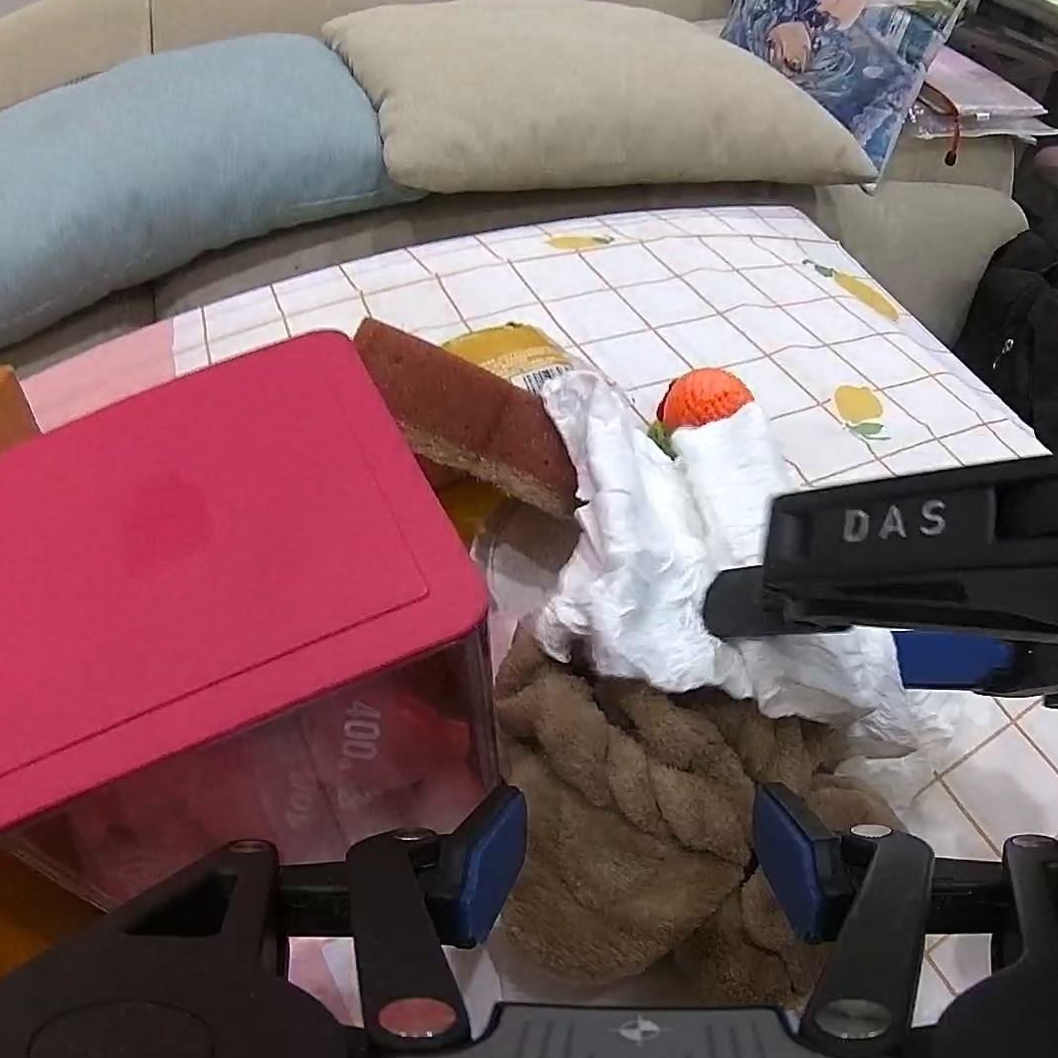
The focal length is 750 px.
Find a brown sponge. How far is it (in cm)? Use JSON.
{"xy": [466, 420], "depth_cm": 22.8}
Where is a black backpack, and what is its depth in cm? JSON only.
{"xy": [1041, 334], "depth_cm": 71.8}
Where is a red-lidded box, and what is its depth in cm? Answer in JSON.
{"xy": [223, 600], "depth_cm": 13.0}
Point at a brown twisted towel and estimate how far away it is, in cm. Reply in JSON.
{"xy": [637, 784], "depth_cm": 18.3}
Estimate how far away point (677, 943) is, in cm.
18.0
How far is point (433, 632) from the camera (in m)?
0.133
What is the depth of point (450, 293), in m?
0.412
